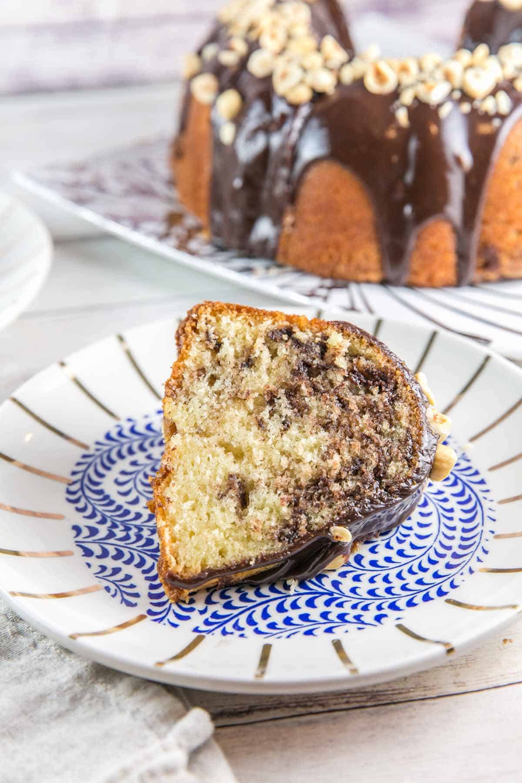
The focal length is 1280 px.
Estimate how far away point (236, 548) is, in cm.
40.4
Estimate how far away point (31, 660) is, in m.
0.38
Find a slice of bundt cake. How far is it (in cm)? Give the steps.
Pixel: (286, 448)
Edge pixels: (161, 540), (398, 361)
Size in pixels = sqrt((398 - 161)^2 + (540 - 361)^2) = 297 px
Actual size ≈ 9.8 cm
Distance from the camera = focal length * actual size / size in pixels = 1280 * 9.8 / 297 = 42.2 cm
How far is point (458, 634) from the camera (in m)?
0.37
